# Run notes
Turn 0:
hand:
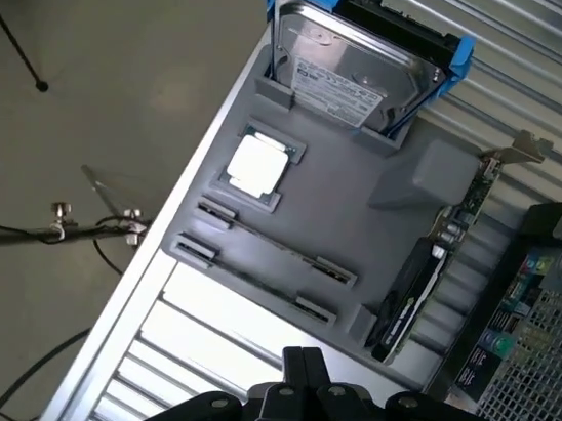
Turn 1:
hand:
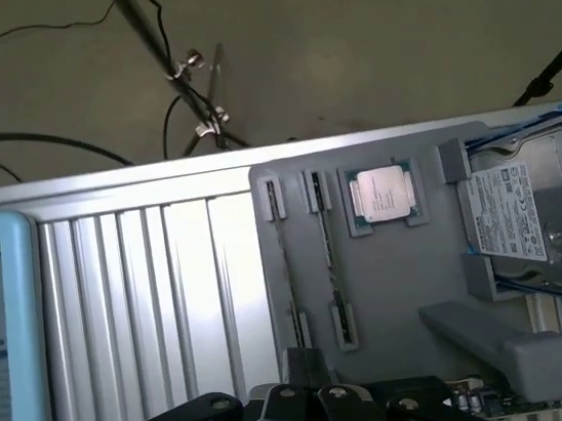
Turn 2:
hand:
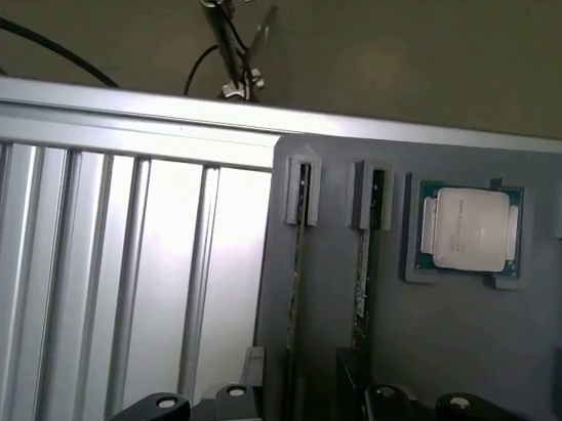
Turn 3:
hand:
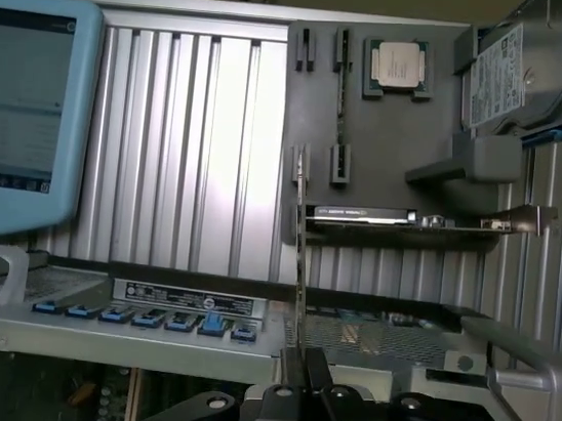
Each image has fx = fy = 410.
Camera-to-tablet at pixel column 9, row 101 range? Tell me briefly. 35.9 cm or so.
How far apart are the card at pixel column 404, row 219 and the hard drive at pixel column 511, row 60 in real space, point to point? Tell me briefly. approx 14.5 cm
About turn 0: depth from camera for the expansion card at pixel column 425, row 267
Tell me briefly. About 27.3 cm.
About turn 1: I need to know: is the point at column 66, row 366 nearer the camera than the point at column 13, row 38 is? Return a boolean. True
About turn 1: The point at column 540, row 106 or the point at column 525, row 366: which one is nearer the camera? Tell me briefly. Going with the point at column 525, row 366.
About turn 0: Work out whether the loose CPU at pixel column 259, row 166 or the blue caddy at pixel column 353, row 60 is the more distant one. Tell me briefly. Looks like the loose CPU.
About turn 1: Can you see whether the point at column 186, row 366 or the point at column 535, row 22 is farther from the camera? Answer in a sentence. The point at column 535, row 22 is deeper.
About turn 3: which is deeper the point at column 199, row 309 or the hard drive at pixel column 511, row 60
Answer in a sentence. The more distant is the point at column 199, row 309.
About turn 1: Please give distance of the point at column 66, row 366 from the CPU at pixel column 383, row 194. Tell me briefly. Just about 29.7 cm.
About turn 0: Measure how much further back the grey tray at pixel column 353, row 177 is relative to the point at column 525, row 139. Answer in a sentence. It's 12.6 cm farther away.
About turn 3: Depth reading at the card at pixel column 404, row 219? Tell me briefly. Estimated at 31.0 cm.
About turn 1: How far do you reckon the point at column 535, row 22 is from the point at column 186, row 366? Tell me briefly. About 143.0 cm, straight-line.
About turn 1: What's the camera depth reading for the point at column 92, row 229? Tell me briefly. Estimated at 33.6 cm.
